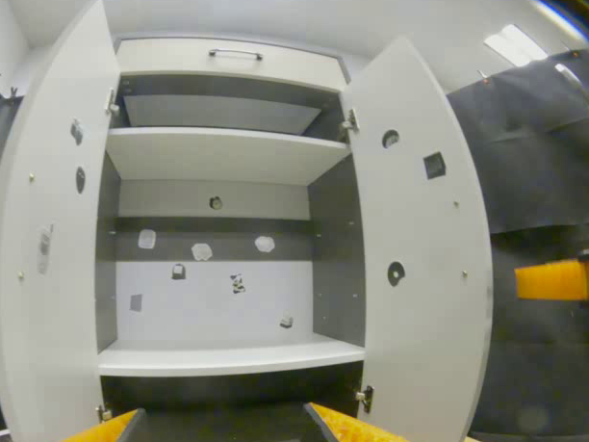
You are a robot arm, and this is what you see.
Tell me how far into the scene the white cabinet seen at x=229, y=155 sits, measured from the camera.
Roughly 0.610 m.

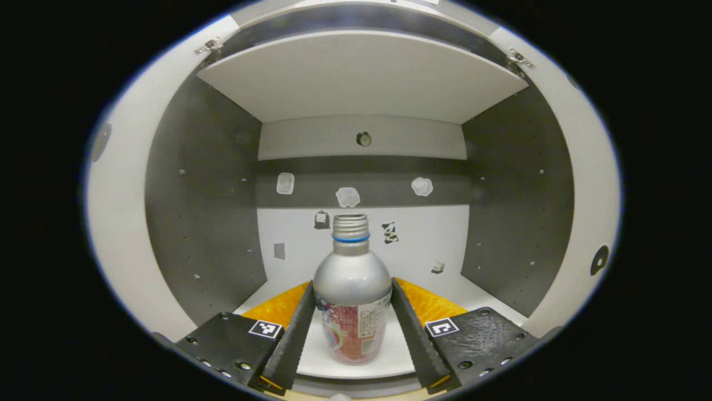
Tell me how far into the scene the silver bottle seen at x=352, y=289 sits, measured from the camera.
Roughly 0.100 m.

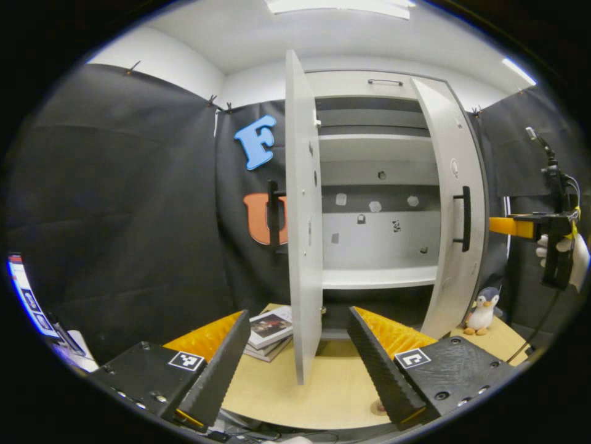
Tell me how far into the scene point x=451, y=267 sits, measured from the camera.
Roughly 0.341 m.

